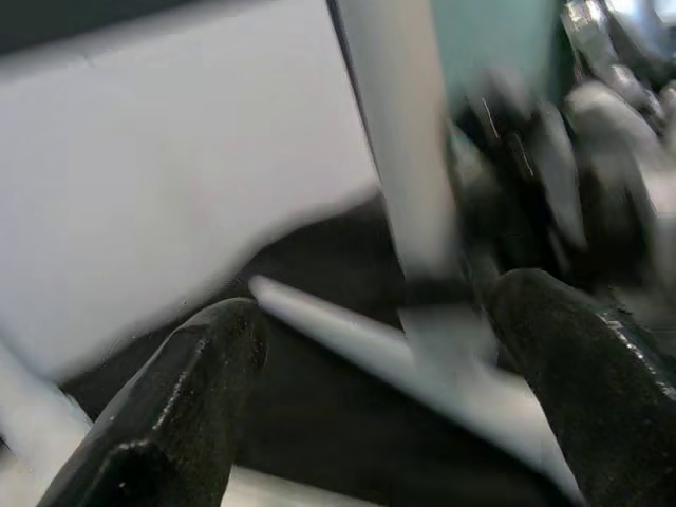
1. Less than 200 millimeters from the camera: is that where the point at 208,362 is? Write 1 for yes and 0 for no.
1
2. Would you say the point at 168,404 lies more than 100 millimeters from where the camera is? Write 1 for yes and 0 for no.
0
3. If I'm looking through this camera, how far away is the point at 556,324?
Looks like 79 millimeters.
4. How far is the point at 191,463 from me, looking through this camera?
65 millimeters or so.
